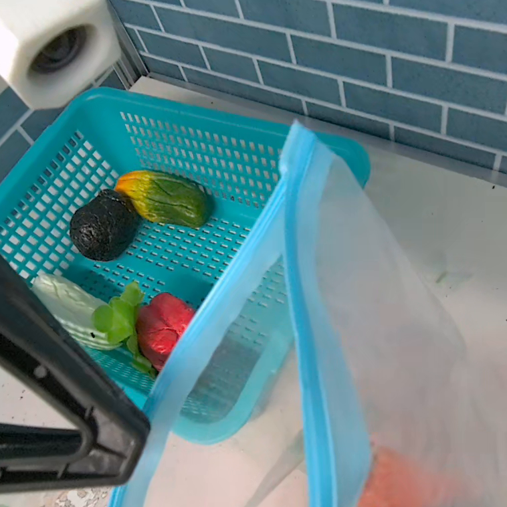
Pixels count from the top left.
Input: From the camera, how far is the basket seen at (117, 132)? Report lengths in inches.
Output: Around 20.4 in.
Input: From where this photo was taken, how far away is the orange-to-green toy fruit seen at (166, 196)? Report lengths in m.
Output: Around 0.492 m.
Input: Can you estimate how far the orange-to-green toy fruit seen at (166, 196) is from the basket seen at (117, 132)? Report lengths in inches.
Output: Around 4.0 in.
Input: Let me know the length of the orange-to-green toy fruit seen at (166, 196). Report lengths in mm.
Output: Around 111 mm.
